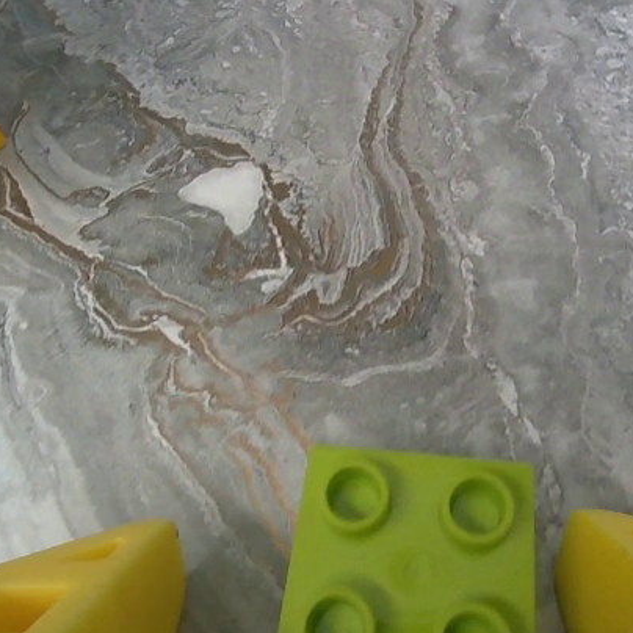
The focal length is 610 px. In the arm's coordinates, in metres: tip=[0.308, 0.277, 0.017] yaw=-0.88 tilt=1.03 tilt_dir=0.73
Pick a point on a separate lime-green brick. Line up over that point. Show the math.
Separate lime-green brick: at (409, 578)
Where the gripper would land: (375, 544)
Error right in the image: about 0.004 m
Error up in the image: about -0.007 m
Image right, in the arm's axes = (cos(yaw), sin(yaw)) = (cos(-0.88), sin(-0.88)) = (0.637, -0.771)
Image up, in the arm's axes = (-sin(yaw), cos(yaw)) = (0.771, 0.637)
Move = error right * image right + error up * image up = 0.004 * (0.637, -0.771) + (-0.007) * (0.771, 0.637) = (-0.003, -0.008) m
Target = tip + move = (0.308, 0.277) + (-0.003, -0.008) = (0.305, 0.269) m
Length of the move = sqrt((-0.003)^2 + (-0.008)^2) = 0.009 m
Lined up already (within 0.02 m)? 0.009 < 0.02, so yes
